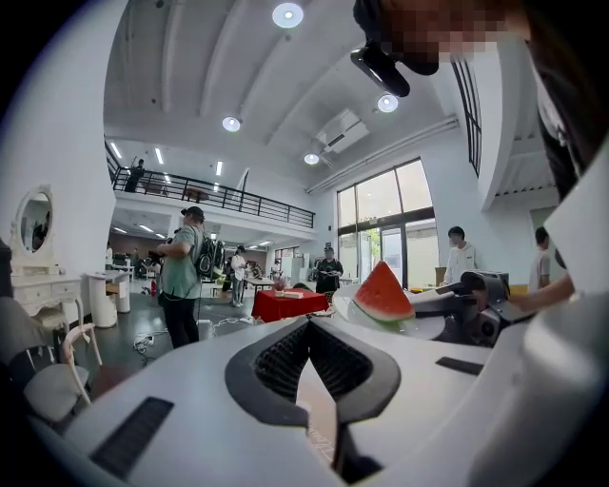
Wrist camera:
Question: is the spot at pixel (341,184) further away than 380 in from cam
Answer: no

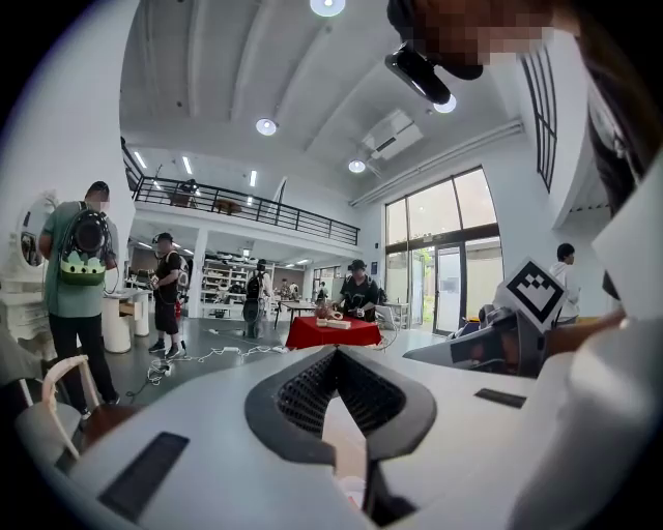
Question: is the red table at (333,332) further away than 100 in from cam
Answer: no

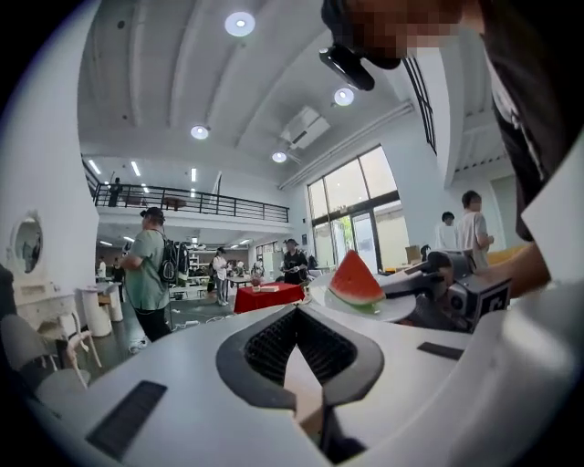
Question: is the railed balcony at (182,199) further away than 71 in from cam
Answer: yes

